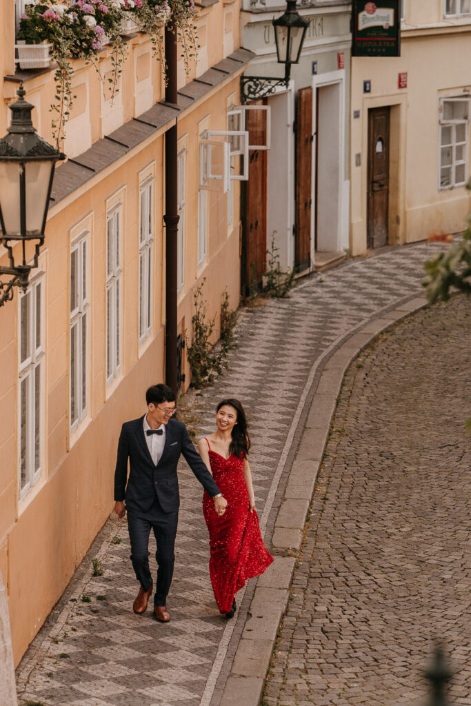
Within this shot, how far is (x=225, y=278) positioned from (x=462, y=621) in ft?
41.7

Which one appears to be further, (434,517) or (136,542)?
(434,517)

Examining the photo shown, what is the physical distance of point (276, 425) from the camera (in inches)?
742

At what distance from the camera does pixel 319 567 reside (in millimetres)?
13571

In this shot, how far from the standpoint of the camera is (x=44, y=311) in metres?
11.3

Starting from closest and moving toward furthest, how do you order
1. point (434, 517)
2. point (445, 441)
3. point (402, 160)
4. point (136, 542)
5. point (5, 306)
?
point (5, 306)
point (136, 542)
point (434, 517)
point (445, 441)
point (402, 160)

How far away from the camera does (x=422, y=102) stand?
3251 cm

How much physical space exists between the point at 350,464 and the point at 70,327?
5.35 metres

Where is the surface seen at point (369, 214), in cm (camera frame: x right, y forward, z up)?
(223, 3215, 229)

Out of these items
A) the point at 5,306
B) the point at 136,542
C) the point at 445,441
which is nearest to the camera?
the point at 5,306

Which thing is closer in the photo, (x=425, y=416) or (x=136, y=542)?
(x=136, y=542)

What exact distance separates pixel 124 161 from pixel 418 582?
11.8 feet

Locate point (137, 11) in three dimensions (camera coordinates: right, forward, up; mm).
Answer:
(-731, 14498, 2551)

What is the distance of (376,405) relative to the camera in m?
20.0

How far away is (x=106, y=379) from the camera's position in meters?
14.3

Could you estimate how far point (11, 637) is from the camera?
10.0m

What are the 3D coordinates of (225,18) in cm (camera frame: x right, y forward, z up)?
(-13, 2352, 405)

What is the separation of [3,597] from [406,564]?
16.3 feet

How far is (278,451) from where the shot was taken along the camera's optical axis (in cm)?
1762

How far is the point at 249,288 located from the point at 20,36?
53.3 feet

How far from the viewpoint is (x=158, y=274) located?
57.8 ft

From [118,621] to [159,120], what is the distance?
5320 millimetres

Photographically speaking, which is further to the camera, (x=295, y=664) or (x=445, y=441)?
(x=445, y=441)
